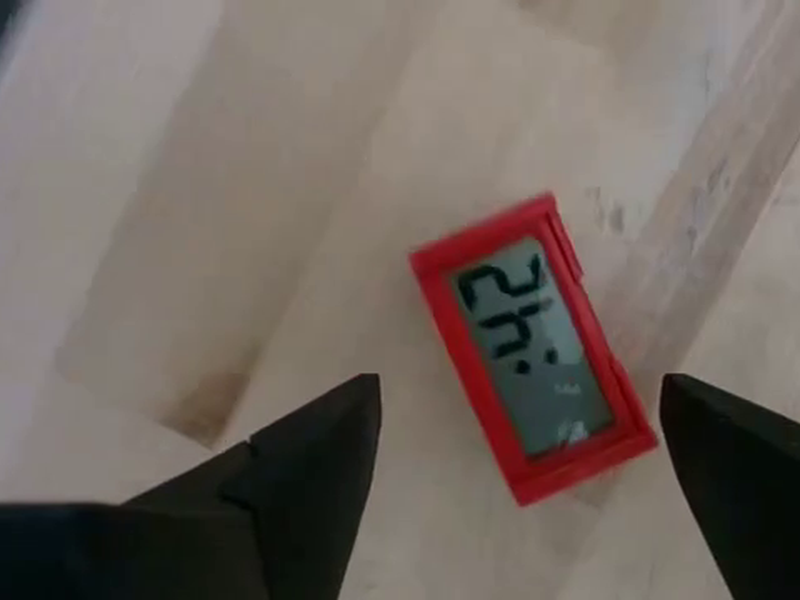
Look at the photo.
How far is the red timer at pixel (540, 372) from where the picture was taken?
11.8cm

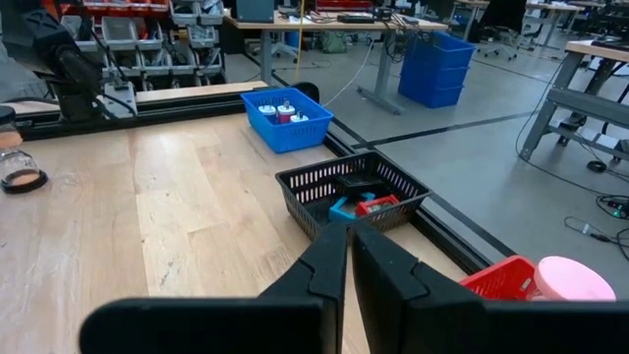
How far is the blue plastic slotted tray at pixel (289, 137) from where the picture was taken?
51.2cm

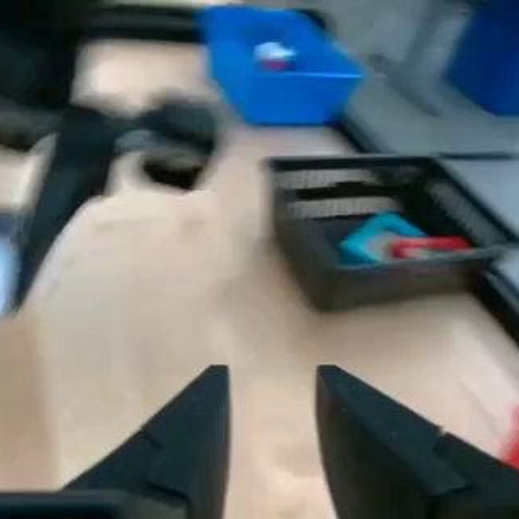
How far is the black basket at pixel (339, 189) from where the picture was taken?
38.6cm

